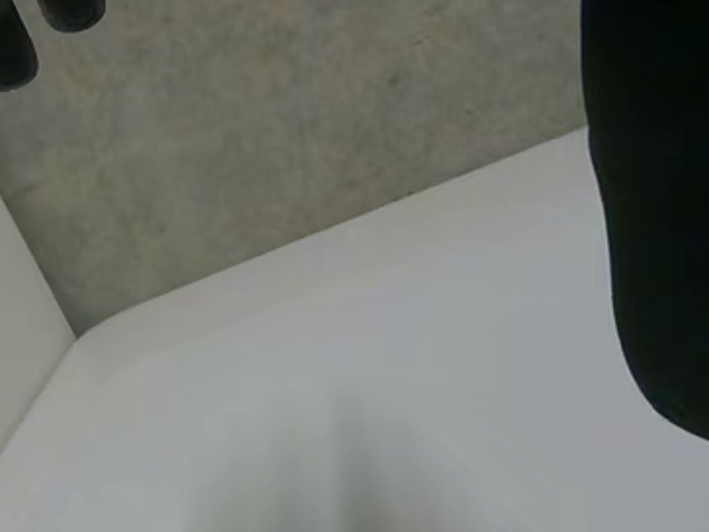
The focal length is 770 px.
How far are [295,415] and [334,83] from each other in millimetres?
356

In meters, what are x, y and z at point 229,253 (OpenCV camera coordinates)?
(-0.115, -0.012, 0.696)

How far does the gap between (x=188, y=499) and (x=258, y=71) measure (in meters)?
0.406

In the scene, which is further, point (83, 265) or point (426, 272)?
point (83, 265)

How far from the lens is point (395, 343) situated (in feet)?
1.410

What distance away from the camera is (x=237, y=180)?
67.9 cm

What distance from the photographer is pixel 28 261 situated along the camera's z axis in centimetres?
65.0

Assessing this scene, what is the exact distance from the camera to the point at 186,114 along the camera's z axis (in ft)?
2.159

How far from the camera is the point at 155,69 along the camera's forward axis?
64.5cm

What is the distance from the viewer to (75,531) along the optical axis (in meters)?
0.365

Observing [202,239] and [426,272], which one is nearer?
[426,272]

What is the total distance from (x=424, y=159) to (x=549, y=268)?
263 millimetres

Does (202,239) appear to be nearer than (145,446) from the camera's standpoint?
No

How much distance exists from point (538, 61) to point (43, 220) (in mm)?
457

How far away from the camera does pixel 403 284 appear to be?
1.653 feet

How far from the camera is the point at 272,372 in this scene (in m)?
0.450

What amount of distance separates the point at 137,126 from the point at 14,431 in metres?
0.278

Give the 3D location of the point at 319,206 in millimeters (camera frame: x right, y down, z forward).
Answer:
(-32, -54, 691)

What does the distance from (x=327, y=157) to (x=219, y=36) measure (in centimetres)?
13.8

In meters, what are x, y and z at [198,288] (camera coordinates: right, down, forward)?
(-0.139, 0.020, 0.676)

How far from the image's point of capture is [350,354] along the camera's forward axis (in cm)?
43.6
